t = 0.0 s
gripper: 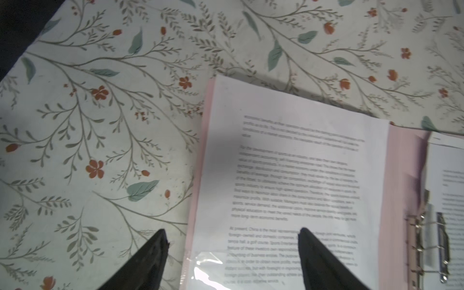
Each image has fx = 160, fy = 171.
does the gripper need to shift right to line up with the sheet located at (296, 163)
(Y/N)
Y
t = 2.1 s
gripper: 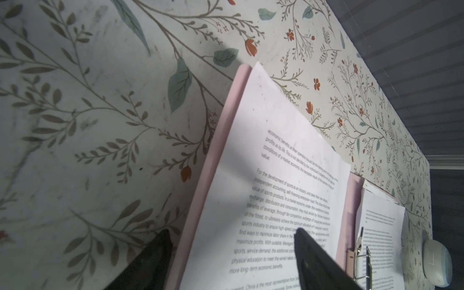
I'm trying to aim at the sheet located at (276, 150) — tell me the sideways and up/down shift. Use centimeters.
right: 4.1 cm and up: 1.8 cm
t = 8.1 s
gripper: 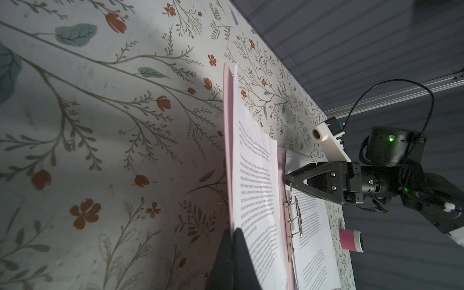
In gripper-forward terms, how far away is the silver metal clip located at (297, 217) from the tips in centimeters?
16.9 cm
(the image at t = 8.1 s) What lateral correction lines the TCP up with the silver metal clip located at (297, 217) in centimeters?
right: 13.4 cm
